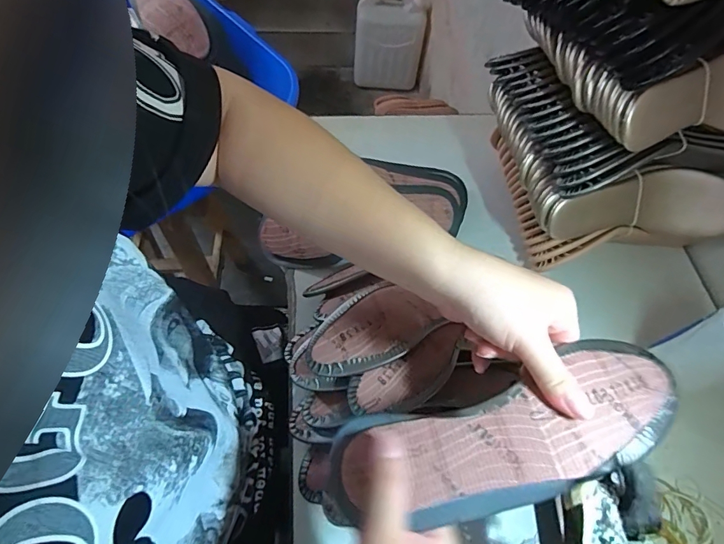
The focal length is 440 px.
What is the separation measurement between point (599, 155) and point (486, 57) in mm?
1342

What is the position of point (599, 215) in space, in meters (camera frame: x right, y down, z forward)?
(0.261, -0.062, 0.491)

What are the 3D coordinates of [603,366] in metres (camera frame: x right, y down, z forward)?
(0.166, 0.065, 0.308)

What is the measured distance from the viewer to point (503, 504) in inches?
10.71

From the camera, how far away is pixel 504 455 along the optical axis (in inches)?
11.12

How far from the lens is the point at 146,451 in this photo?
10.49 inches

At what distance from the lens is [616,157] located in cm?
40.8

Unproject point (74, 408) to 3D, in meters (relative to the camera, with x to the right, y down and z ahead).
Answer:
(-0.152, 0.072, 0.232)

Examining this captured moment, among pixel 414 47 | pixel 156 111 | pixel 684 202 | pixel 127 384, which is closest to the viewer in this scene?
pixel 127 384

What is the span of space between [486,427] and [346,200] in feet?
0.594

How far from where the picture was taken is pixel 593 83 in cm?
40.6

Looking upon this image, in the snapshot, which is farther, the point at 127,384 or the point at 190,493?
the point at 190,493

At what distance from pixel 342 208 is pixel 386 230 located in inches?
1.44

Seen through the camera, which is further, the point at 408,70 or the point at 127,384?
the point at 408,70

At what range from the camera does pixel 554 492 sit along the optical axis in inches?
10.58

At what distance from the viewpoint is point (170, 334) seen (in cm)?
34.3

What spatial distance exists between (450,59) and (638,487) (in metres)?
1.704

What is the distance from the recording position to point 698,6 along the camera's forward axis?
0.317 metres

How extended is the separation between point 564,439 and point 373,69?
6.205 feet

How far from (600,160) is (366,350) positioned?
0.282m

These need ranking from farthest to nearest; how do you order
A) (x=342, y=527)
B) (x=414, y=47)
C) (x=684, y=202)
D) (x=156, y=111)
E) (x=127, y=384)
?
(x=414, y=47) → (x=684, y=202) → (x=342, y=527) → (x=156, y=111) → (x=127, y=384)

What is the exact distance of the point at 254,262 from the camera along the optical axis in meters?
1.426

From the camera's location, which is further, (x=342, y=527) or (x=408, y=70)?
(x=408, y=70)
